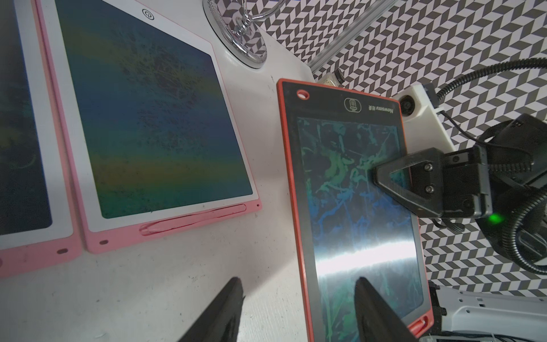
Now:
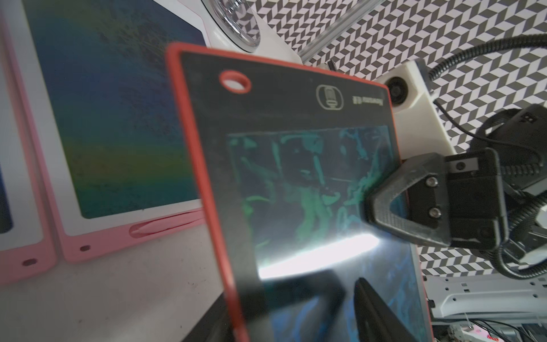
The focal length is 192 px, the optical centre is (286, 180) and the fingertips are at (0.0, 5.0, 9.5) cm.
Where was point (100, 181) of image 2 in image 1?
[117, 188]
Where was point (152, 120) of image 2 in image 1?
[162, 136]
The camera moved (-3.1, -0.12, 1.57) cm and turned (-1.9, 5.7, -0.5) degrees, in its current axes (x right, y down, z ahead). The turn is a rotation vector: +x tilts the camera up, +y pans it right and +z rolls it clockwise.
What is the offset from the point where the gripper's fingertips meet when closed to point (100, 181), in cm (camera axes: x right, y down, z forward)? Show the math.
Match in image 1: (117, 188)
Lens distortion: small
With the camera's turn undone = (117, 188) rotated by (1.9, -5.7, 0.5) degrees = (80, 180)
Shift in x = 80 − 100 = -20 px
Pixels from centre = 80 − 286 = -206 px
Depth = (focal length × move right − pixels from centre × move ahead) / shift = (192 × (-3.1) − (-206) × 1.57) / (-20) = (-595.2 − (-323.42)) / (-20) = -271.78 / (-20) = 13.6 cm
Right of the camera = (x − centre x) × depth / focal length = (100 − 286) × 13.6 / 192 = -13.2 cm
Down from the camera = (y − centre y) × depth / focal length = (181 − 180) × 13.6 / 192 = 0.1 cm
Offset = (right, down, depth) − fingertips = (-13.2, 0.1, 13.6) − (0.0, 5.0, 9.5) = (-13.2, -4.9, 4.1) cm
Between the fingers? no
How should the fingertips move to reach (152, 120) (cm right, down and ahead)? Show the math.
Match in image 1: (162, 136)
Lens distortion: small
With the camera's turn undone = (162, 136) rotated by (1.9, -5.7, 0.5) degrees = (132, 124)
Shift in x = 132 − 152 = -20 px
Pixels from centre = 132 − 286 = -154 px
Depth = (focal length × move right − pixels from centre × move ahead) / shift = (192 × (-3.1) − (-154) × 1.57) / (-20) = (-595.2 − (-241.78)) / (-20) = -353.42 / (-20) = 17.7 cm
Right of the camera ≈ -12.5 cm
Down from the camera ≈ -5.2 cm
Offset = (right, down, depth) − fingertips = (-12.5, -5.2, 17.7) − (0.0, 5.0, 9.5) = (-12.5, -10.2, 8.2) cm
Between the fingers? no
